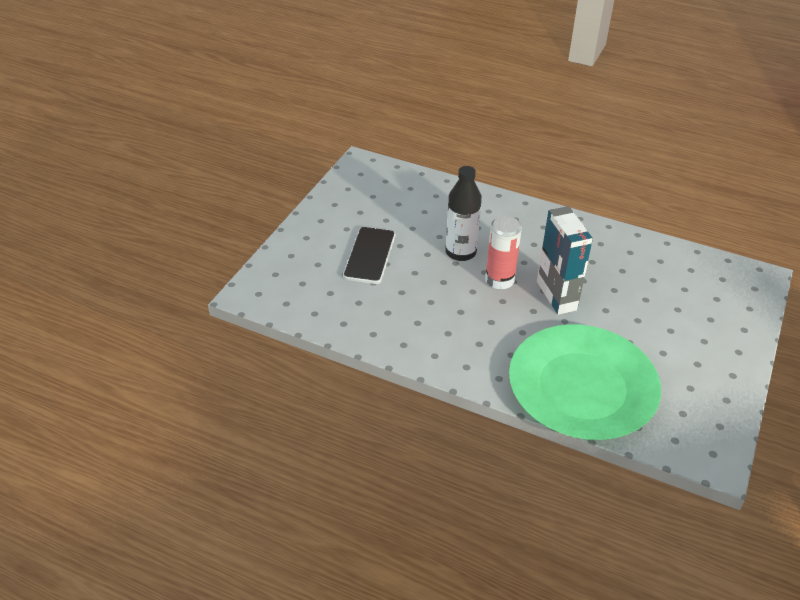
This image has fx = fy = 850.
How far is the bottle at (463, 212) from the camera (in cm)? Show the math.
Actual span ~ 5.6 cm
Endpoints: (448, 212), (479, 214)
Span in the image = sqrt((479 - 448)**2 + (214 - 212)**2) = 31 px
Depth = focal length * actual span / span in the image = 850 * 5.6 / 31 = 153.5 cm
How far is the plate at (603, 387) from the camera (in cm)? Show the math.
Actual span ~ 23.9 cm
Endpoints: (512, 357), (657, 406)
Span in the image = sqrt((657 - 512)**2 + (406 - 357)**2) = 153 px
Depth = focal length * actual span / span in the image = 850 * 23.9 / 153 = 132.8 cm
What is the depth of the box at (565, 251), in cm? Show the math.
Actual span ~ 18.3 cm
Endpoints: (556, 312), (572, 211)
Span in the image = sqrt((572 - 556)**2 + (312 - 211)**2) = 102 px
Depth = focal length * actual span / span in the image = 850 * 18.3 / 102 = 152.5 cm
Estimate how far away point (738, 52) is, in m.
3.439
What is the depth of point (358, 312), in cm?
150.2
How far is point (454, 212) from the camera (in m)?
1.529
